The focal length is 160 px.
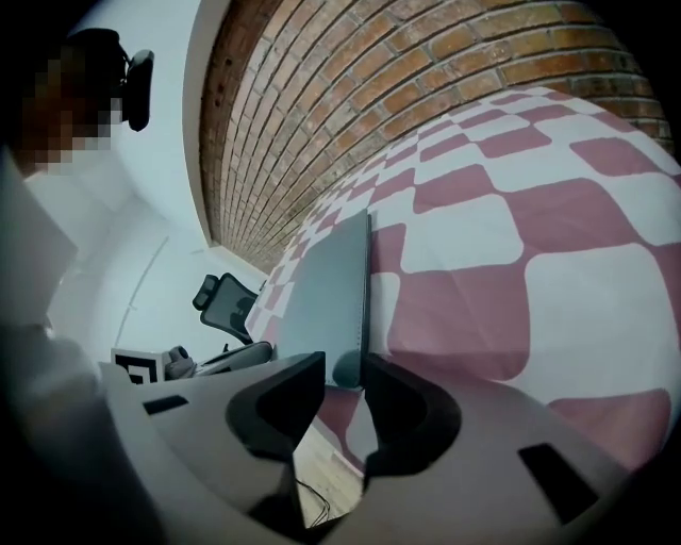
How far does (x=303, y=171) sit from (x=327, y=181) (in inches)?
4.34

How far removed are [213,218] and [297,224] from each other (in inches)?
47.44

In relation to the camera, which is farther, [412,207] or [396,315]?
[412,207]

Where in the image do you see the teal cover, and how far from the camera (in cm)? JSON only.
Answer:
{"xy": [329, 287], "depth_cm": 16.5}

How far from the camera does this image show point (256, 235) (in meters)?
1.361

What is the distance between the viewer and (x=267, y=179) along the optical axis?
27.52 inches

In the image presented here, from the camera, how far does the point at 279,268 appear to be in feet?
1.545

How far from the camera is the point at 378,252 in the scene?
0.554 feet

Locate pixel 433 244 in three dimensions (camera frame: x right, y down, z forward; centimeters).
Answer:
(7.6, -2.3, 12.2)

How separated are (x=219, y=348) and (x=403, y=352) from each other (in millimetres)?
3080

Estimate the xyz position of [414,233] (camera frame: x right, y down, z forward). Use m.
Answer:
(0.069, -0.037, 0.145)

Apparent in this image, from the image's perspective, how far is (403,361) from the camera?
0.090 meters

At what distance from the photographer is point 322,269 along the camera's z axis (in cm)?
19.9

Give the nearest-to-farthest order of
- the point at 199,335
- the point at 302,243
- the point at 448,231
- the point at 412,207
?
the point at 448,231 → the point at 412,207 → the point at 302,243 → the point at 199,335

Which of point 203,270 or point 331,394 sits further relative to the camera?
point 203,270

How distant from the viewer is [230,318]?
1241 mm

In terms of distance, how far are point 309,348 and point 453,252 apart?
148 millimetres

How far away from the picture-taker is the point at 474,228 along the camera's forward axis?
100 mm
